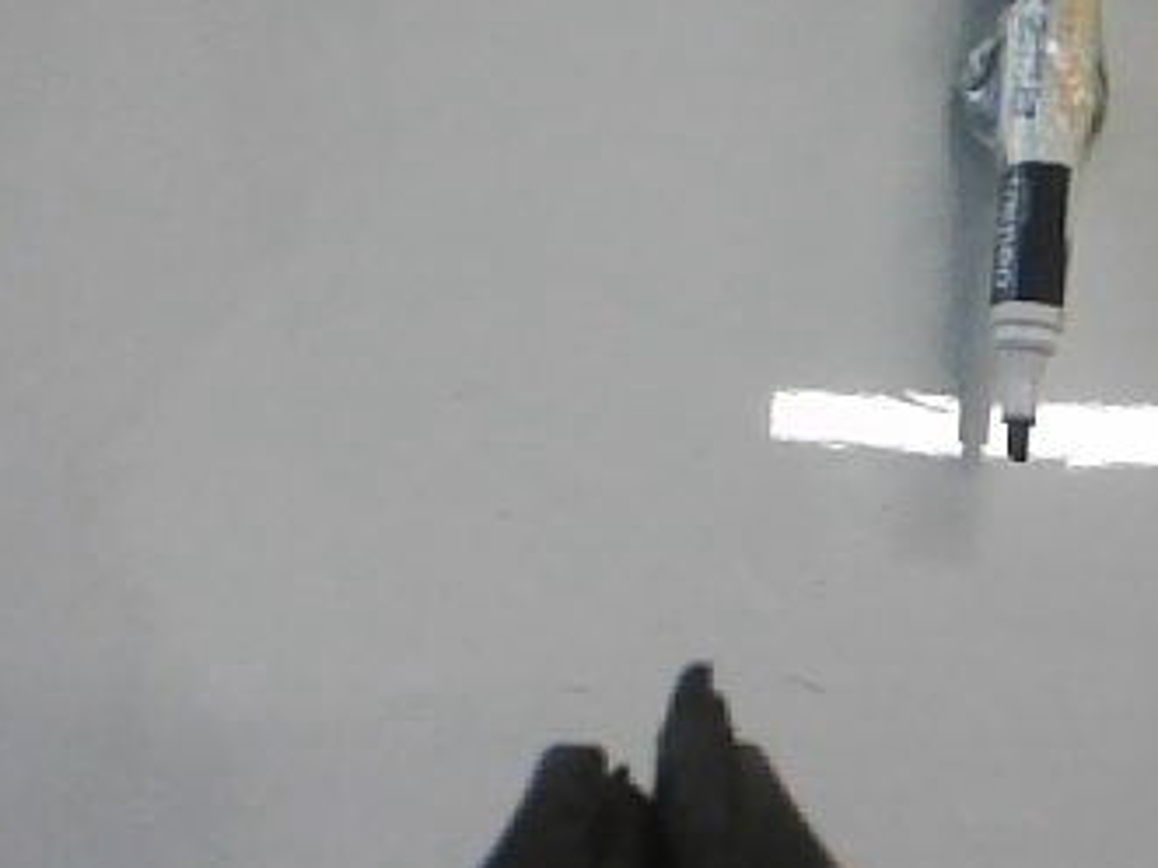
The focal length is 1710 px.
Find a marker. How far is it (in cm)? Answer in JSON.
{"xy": [1033, 82], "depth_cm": 34.2}
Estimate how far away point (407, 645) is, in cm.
36.1
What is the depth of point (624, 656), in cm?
36.1
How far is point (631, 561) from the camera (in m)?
0.36
